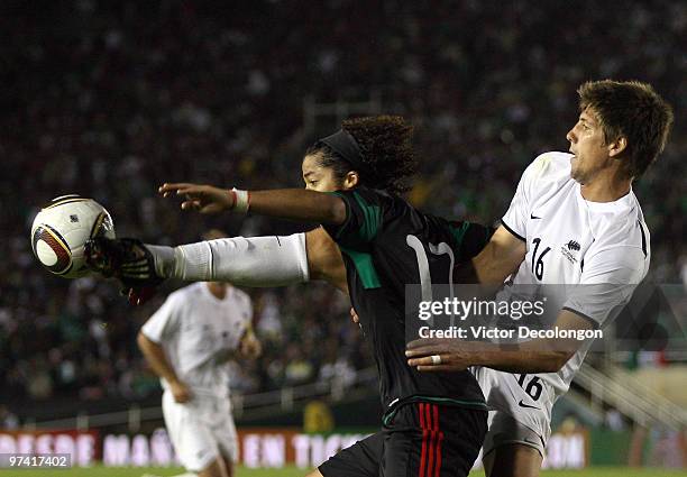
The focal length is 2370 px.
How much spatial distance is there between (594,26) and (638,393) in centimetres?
2478

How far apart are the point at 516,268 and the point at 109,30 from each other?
52.5 metres

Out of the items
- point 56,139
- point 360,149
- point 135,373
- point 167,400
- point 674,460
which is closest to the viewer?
point 360,149

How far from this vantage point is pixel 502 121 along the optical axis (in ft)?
176

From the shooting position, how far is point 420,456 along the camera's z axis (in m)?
9.26

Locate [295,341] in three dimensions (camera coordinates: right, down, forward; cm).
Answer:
(-78, 170, 3884)

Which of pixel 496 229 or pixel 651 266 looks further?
pixel 651 266

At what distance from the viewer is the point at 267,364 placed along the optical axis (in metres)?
37.5

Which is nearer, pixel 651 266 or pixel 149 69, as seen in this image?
pixel 651 266

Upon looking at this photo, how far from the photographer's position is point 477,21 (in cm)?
6062

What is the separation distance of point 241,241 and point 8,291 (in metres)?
33.3

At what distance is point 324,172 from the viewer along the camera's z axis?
1020 cm

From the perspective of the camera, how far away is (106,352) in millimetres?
38906

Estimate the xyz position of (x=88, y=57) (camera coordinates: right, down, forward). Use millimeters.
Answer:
(-6565, -4646, 60812)

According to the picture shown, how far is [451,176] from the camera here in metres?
49.3

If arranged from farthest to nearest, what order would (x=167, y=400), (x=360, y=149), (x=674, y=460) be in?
(x=674, y=460) > (x=167, y=400) > (x=360, y=149)

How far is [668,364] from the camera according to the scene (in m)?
35.2

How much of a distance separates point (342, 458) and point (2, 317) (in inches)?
1268

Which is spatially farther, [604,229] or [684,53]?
[684,53]

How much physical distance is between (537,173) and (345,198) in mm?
3003

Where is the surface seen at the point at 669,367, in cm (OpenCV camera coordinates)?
(488, 193, 3537)

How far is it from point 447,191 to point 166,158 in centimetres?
826

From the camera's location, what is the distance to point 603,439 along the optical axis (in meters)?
32.3
